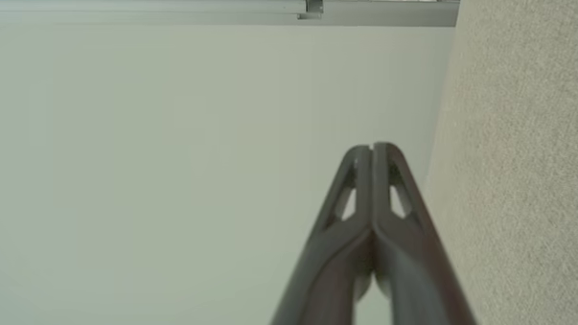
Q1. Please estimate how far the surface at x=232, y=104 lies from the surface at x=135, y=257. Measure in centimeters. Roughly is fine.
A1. Roughly 43 cm.

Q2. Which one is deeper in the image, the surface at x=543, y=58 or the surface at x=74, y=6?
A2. The surface at x=74, y=6.

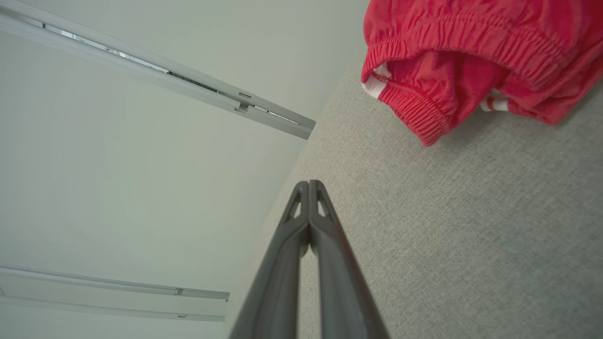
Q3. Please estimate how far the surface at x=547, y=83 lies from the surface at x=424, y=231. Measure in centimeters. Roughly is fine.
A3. Roughly 11 cm.

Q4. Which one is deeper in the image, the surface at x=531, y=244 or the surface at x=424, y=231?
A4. The surface at x=424, y=231.

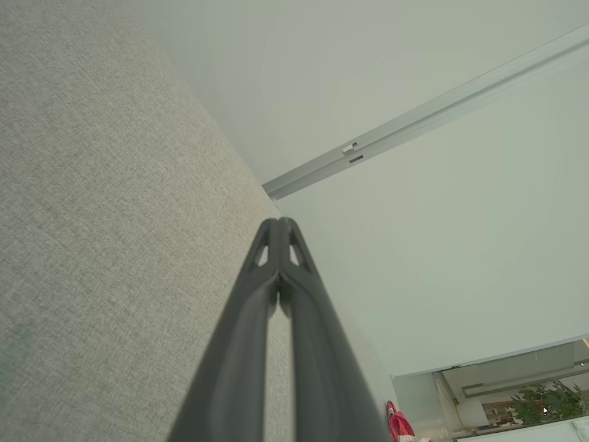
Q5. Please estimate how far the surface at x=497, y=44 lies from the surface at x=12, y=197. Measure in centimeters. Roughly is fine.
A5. Roughly 77 cm.

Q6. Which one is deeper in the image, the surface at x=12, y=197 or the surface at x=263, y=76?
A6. The surface at x=263, y=76.

